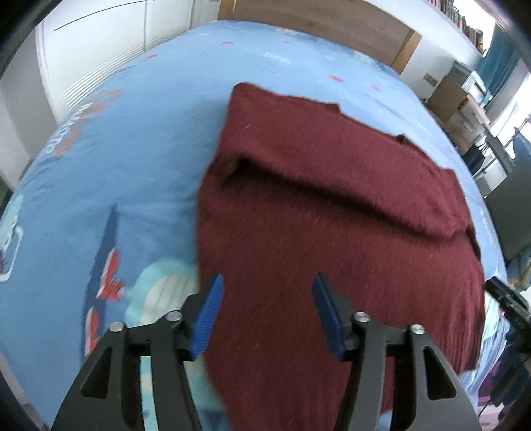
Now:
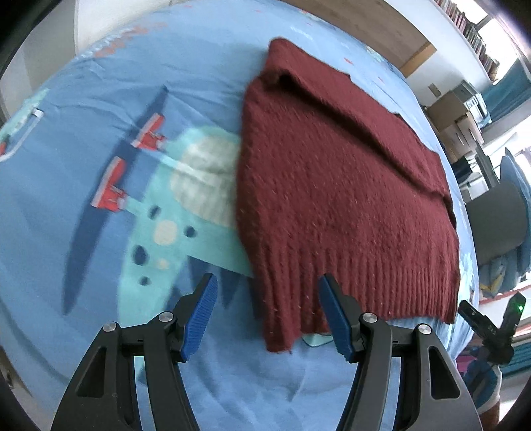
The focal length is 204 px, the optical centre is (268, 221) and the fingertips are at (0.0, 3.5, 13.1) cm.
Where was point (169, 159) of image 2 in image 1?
[133, 310]
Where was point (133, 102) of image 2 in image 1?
[88, 232]
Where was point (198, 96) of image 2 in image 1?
[147, 216]
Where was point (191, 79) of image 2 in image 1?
[140, 186]
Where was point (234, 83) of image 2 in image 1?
[187, 178]
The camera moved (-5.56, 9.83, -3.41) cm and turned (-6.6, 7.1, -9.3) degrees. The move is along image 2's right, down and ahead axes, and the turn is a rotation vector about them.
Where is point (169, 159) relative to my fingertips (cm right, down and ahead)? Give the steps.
Same point in image 1: (133, 310)
Lens distortion: too large to triangulate
Depth by eye ≈ 16.2 cm
Right of the camera ≈ -8.9 cm
Down from the camera ≈ -5.6 cm
From the fingertips = (right, down, depth) - fingertips = (-8.9, -5.6, 16.2) - (0.0, 3.5, 13.1) = (-8.9, -9.1, 3.1) cm
Would closing now pinch that exact spot? no
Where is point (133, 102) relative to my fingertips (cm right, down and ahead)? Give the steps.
Same point in image 1: (88, 232)
Lens distortion: too large to triangulate
Depth by eye ≈ 16.5 cm
Right of the camera ≈ -15.5 cm
Down from the camera ≈ -13.7 cm
From the fingertips = (right, down, depth) - fingertips = (-15.5, -13.7, 16.5) - (0.0, 3.5, 13.1) = (-15.5, -17.2, 3.4) cm
Would closing now pinch that exact spot? no
